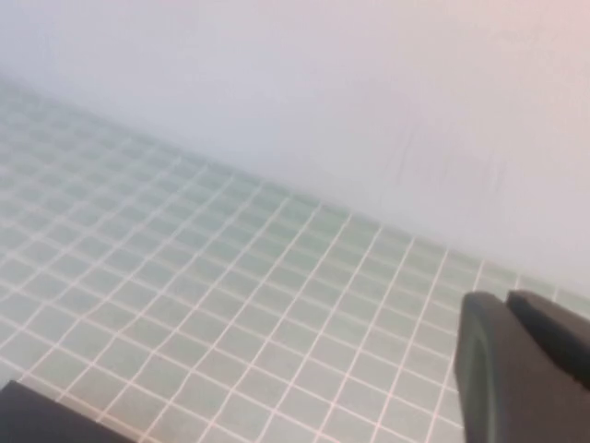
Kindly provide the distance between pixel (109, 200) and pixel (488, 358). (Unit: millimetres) about 772 mm
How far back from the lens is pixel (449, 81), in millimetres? about 641 mm
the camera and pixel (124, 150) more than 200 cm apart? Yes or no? no
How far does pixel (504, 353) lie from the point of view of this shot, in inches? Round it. about 3 in
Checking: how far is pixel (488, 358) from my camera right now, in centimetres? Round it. about 9 cm
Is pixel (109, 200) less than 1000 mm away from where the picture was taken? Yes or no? yes
